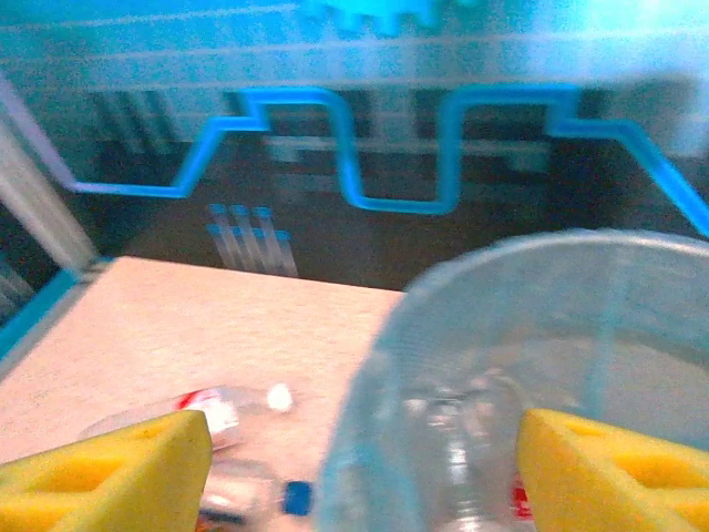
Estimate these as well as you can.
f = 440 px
The lateral and vertical move bringing the gripper in line with the blue-capped bottle at <245, 493> is 107 mm left and 295 mm down.
Along the gripper's pointing direction, the blue-capped bottle at <245, 493> lies ahead of the fingertips by 202 mm.
